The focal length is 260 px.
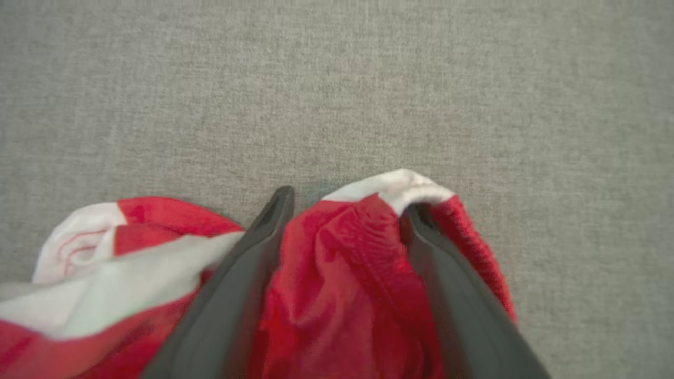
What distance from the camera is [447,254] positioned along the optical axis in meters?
0.074
